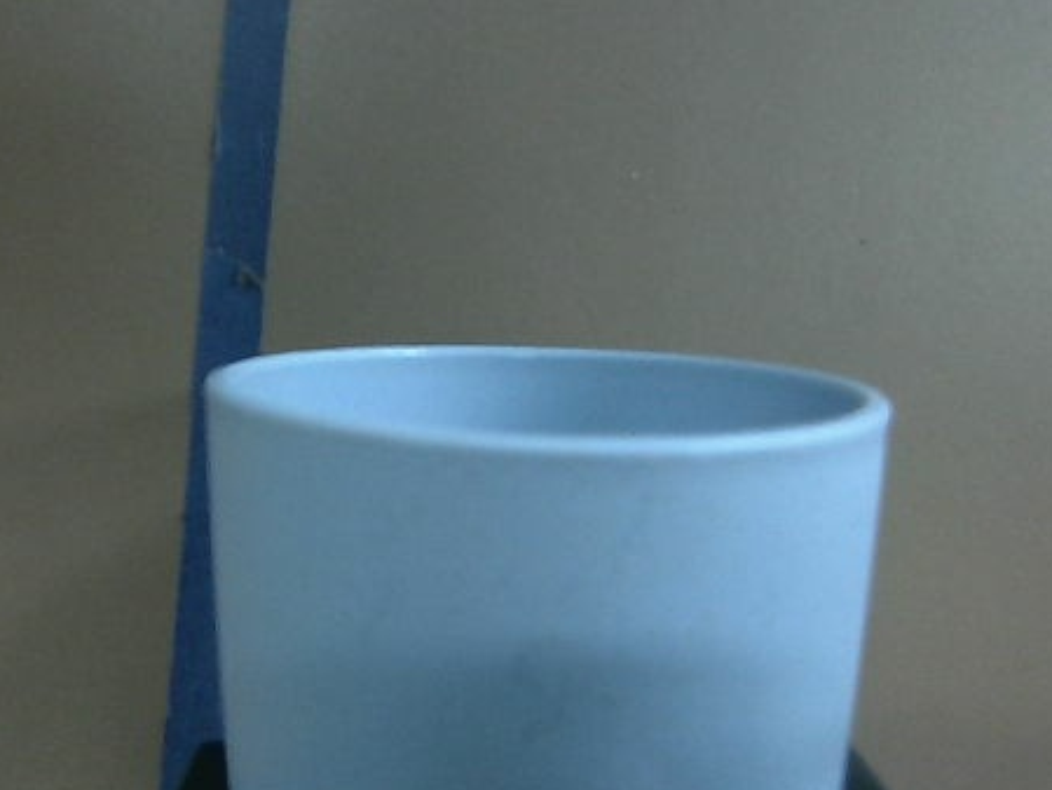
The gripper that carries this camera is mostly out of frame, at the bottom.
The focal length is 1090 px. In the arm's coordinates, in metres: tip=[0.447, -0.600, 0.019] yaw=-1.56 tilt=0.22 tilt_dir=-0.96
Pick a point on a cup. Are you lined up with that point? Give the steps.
Cup: pixel (540, 591)
Spot straight below the gripper: (514, 782)
Error right in the picture: about -0.009 m (as if seen from straight overhead; perspective puts the point's pixel right of the landing spot)
Error up in the picture: about 0.036 m
Picture right, in the arm's axes = (cos(yaw), sin(yaw)) = (cos(-1.56), sin(-1.56)) = (0.011, -1.000)
Picture up, in the arm's axes = (-sin(yaw), cos(yaw)) = (1.000, 0.011)
Move = error right * picture right + error up * picture up = -0.009 * (0.011, -1.000) + 0.036 * (1.000, 0.011) = (0.036, 0.009) m
New position = tip + move = (0.447, -0.600) + (0.036, 0.009) = (0.483, -0.591) m
Length of the move = sqrt(0.036^2 + 0.009^2) = 0.037 m
Lined up (within 0.02 m)? 0.037 >= 0.02, so no
